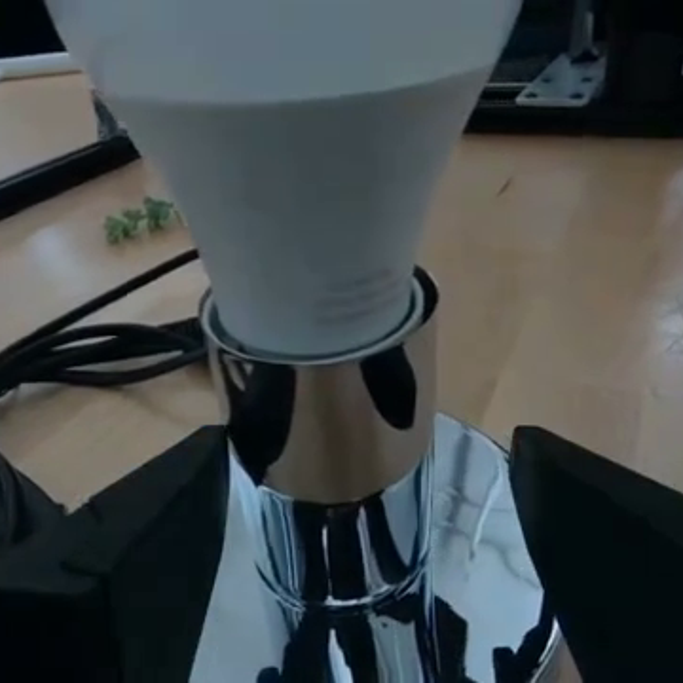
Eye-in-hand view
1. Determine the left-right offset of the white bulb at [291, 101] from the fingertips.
1.2 centimeters to the left
